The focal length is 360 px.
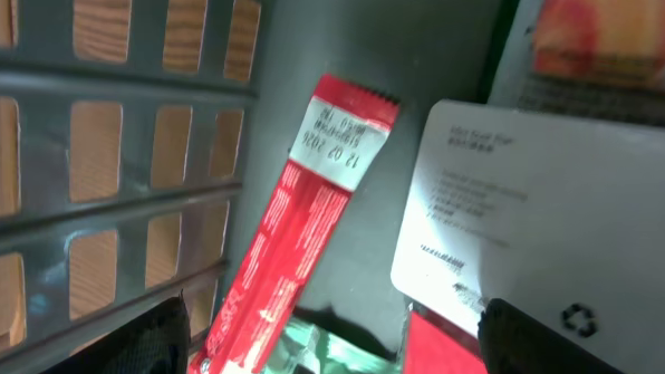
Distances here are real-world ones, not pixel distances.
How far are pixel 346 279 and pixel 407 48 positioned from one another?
9.1cm

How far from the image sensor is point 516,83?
0.343 ft

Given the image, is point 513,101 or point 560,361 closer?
point 560,361

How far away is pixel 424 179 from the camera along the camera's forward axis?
0.114m

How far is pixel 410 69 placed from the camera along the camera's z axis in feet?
0.416

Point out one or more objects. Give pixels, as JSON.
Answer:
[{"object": "green wrapper", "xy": [321, 352]}]

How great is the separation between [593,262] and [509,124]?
3.9 centimetres

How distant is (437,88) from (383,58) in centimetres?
2.3

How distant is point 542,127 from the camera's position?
90mm

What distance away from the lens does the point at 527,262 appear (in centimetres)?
9.2

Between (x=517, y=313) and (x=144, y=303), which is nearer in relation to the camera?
(x=517, y=313)

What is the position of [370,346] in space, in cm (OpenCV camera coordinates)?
(1.5, 6.4, 14.5)

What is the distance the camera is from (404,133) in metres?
0.130

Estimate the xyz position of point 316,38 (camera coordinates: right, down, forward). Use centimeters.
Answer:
(-0.6, -5.7, 14.0)

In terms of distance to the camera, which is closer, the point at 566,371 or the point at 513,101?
the point at 566,371

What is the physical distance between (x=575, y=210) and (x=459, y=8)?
7.3 centimetres

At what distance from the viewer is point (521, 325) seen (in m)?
0.077

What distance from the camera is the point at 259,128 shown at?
0.512 feet
